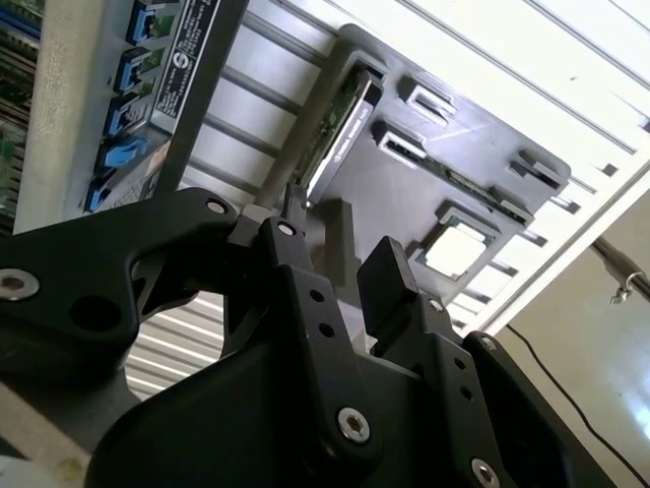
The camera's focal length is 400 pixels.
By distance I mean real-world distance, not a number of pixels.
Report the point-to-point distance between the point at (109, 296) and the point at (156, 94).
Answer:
Approximately 256 mm
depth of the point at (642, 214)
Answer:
Approximately 1345 mm
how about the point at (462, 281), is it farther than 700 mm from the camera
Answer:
No
